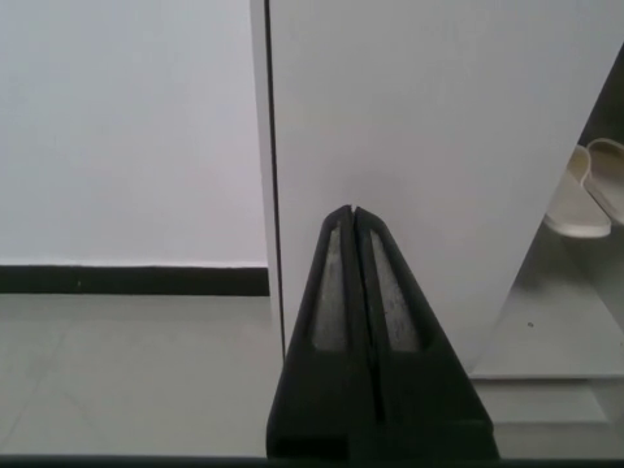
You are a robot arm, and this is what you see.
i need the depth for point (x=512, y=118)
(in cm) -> 29.8
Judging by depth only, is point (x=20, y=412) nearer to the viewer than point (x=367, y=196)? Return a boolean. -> False
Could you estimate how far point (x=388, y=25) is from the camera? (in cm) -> 25.7
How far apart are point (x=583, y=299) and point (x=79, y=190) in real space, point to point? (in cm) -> 75.4
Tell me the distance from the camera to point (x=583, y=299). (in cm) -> 60.7
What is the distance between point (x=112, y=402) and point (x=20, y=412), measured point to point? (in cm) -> 12.8
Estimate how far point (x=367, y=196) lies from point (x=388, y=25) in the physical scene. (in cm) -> 12.5
